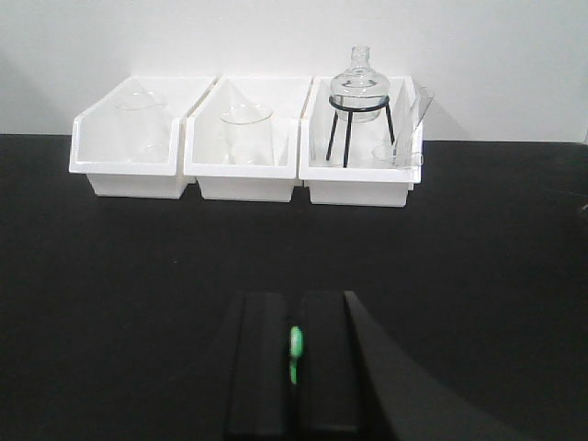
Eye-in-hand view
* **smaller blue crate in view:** No.
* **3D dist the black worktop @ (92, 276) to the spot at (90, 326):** 8.0 cm.
